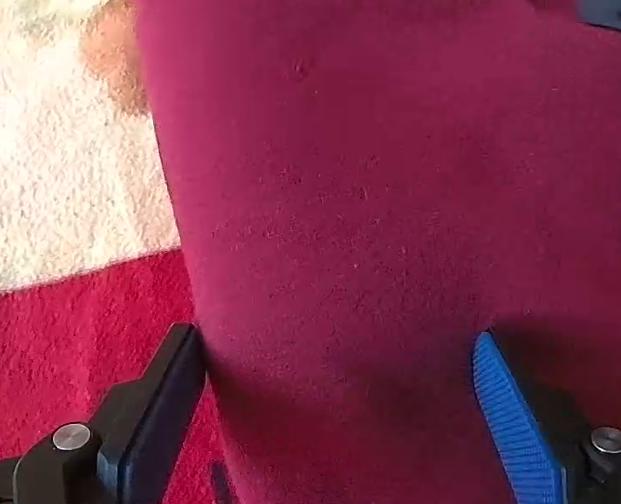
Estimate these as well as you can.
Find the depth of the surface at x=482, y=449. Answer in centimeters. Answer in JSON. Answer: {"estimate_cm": 11.7}
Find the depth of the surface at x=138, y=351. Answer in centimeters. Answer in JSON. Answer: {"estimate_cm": 14.8}
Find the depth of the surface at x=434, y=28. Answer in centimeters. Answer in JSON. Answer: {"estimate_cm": 13.3}
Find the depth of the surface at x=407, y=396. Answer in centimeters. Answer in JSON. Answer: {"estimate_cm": 11.5}
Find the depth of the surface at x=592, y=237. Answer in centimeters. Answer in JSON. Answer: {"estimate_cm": 12.4}
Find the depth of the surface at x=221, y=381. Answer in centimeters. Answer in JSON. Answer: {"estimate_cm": 11.6}
